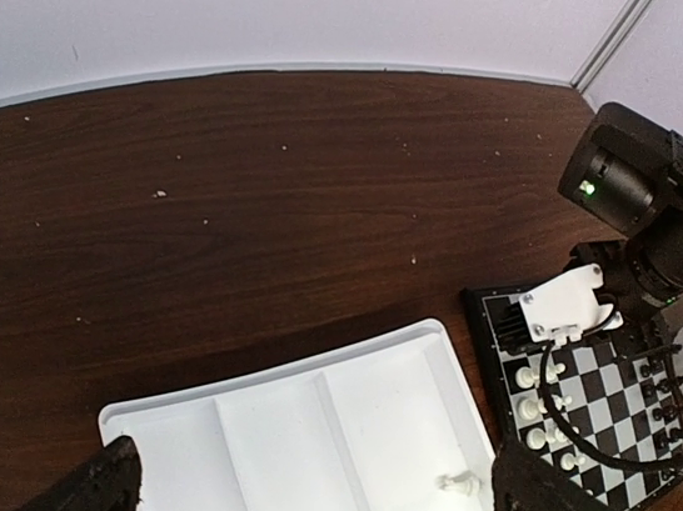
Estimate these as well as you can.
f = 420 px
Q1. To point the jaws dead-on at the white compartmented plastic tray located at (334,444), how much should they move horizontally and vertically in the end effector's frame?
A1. 1.3 centimeters right / 17.4 centimeters down

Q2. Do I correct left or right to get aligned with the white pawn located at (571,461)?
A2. right

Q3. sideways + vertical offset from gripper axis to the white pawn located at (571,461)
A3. 23.2 centimeters right / 21.5 centimeters down

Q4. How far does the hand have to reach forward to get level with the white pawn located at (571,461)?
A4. 13.6 centimeters

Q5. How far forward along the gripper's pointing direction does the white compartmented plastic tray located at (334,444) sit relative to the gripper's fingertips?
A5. 15.0 centimeters

